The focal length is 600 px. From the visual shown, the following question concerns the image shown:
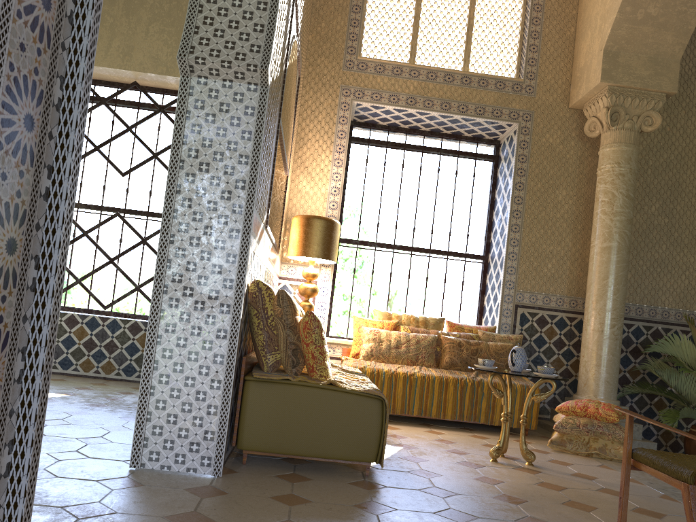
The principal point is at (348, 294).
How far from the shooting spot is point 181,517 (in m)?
3.68

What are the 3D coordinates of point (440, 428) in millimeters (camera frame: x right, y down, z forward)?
(1293, 1866, 8386)

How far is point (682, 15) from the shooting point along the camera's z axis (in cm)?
877

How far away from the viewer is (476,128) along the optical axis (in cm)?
1055

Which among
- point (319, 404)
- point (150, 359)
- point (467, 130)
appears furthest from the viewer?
point (467, 130)

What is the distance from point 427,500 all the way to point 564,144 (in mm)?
7494

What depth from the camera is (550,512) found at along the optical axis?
4.74m

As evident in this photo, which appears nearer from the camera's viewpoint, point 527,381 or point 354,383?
point 354,383

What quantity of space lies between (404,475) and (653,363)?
19.5 feet

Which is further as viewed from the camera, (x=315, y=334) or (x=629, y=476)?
(x=315, y=334)

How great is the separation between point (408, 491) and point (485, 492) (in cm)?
74

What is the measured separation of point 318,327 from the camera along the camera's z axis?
5.27 metres

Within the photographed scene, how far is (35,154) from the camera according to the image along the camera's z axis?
1.18m

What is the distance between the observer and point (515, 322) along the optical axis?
9.95 meters

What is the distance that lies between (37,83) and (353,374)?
5767 millimetres

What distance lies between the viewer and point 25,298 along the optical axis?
1.22 metres

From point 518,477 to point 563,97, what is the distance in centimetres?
699

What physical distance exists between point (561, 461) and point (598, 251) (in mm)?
3782

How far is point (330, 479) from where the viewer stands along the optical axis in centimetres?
498

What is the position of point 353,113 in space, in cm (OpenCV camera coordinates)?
(9, -317, 1051)

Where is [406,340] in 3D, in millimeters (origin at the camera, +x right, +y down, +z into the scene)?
(885, 696, 9055)

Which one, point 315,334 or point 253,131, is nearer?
point 253,131

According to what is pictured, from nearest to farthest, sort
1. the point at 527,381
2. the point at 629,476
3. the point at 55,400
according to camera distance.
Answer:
the point at 629,476 < the point at 55,400 < the point at 527,381
